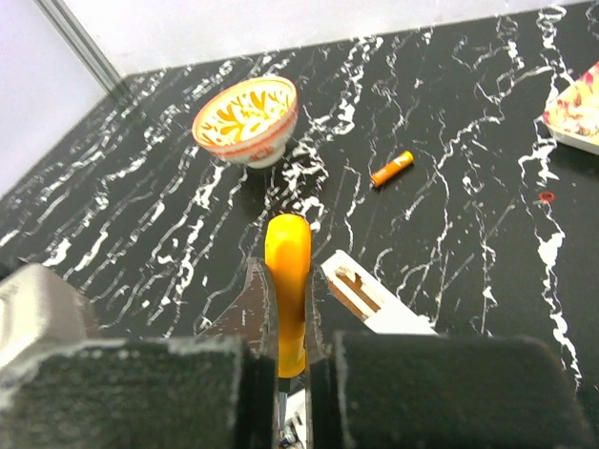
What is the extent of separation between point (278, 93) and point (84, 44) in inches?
20.39

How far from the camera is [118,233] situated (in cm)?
41.7

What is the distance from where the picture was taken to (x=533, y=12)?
431 mm

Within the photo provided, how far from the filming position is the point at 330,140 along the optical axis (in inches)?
15.70

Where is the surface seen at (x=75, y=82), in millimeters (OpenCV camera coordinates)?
(-423, -268, 702)

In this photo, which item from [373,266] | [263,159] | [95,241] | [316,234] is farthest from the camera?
[95,241]

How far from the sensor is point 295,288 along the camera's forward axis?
0.125m

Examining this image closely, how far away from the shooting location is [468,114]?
0.355 meters

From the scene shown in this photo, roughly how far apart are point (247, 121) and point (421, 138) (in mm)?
194

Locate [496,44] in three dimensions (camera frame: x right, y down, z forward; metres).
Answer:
(0.221, -0.202, 0.414)

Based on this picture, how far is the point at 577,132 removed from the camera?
296 mm

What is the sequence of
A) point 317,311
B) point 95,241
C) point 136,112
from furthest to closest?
point 136,112 > point 95,241 > point 317,311

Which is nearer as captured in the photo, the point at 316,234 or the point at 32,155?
the point at 316,234

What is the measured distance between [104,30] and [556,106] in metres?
0.738

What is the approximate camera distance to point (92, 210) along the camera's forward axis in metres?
0.467

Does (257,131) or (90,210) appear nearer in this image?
(257,131)

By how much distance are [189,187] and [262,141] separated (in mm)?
127

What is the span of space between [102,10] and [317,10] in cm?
39.7

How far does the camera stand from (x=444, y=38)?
1.500ft

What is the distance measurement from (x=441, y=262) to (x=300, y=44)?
449 millimetres

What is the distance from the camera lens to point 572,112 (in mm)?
310

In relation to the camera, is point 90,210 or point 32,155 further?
point 32,155

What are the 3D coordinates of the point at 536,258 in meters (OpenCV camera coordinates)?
(0.158, 0.023, 0.245)
